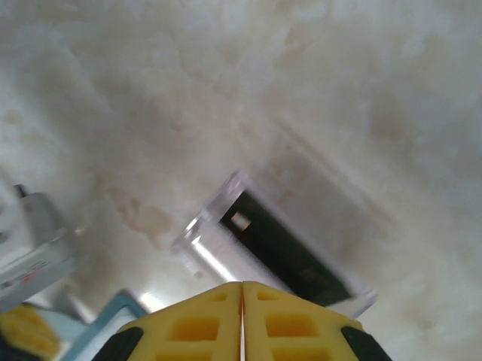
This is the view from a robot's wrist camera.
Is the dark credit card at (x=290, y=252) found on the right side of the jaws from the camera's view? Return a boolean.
True
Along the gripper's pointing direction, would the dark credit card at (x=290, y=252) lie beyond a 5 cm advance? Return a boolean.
True
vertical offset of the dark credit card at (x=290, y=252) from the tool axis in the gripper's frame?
Down by 4.0 cm
